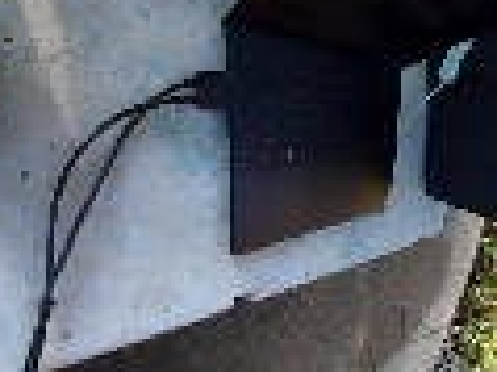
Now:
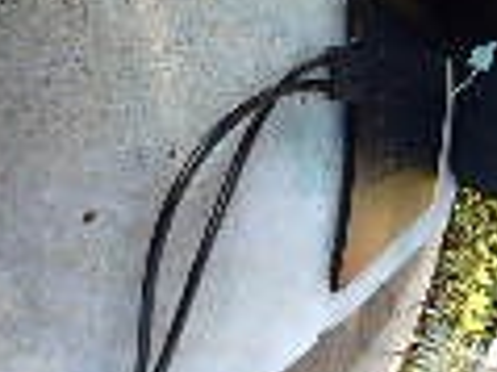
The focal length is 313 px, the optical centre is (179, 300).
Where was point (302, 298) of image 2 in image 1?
[200, 253]
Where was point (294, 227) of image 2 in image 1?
[180, 197]
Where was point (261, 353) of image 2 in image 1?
[162, 291]
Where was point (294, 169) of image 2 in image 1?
[175, 158]
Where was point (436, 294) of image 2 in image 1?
[458, 330]
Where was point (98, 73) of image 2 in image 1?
[32, 107]
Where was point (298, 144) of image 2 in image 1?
[177, 141]
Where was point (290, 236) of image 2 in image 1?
[176, 203]
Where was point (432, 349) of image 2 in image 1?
out of view
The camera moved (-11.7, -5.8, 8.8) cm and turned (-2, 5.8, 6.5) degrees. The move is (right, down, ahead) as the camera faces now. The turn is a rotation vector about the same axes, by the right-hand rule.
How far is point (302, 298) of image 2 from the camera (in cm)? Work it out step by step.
Same point in image 1: (200, 253)
Lens distortion: too large to triangulate
Estimated depth: about 24.6 cm
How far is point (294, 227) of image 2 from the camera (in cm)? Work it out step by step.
Same point in image 1: (180, 197)
Lens distortion: too large to triangulate
Estimated depth: about 19.9 cm
